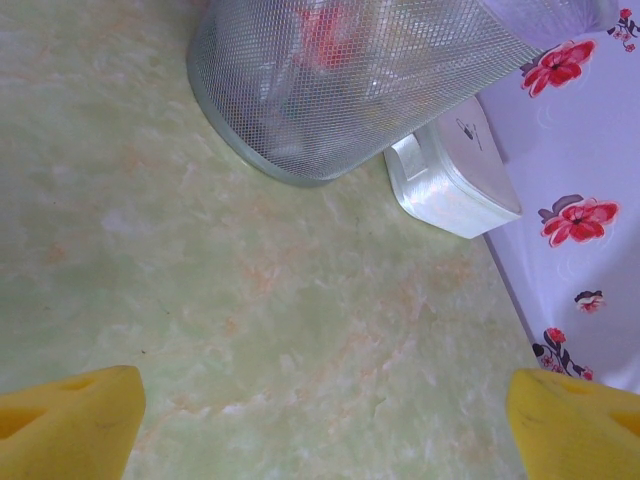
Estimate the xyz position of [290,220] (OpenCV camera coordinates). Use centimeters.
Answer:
(-2.9, -1.9, 38.4)

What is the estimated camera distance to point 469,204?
53.3cm

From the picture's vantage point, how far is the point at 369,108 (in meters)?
0.330

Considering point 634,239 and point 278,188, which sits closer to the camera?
point 278,188

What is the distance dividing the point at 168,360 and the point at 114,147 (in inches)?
6.27

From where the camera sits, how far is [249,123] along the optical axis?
0.356m

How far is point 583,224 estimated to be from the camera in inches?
26.34

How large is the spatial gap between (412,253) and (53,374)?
1.347 ft

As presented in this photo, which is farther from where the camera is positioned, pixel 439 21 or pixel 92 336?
pixel 439 21

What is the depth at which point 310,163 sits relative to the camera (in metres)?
0.393

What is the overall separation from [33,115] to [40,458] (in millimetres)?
268

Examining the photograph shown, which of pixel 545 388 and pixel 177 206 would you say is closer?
pixel 545 388

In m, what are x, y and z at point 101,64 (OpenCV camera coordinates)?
(-0.173, -0.139, 0.309)

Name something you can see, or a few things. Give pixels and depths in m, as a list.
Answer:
- bin (350, 90): 0.314 m

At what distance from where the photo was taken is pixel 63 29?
29.9cm

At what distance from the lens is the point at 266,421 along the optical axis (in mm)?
280

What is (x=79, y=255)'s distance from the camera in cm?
24.1

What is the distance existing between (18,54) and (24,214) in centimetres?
12.2
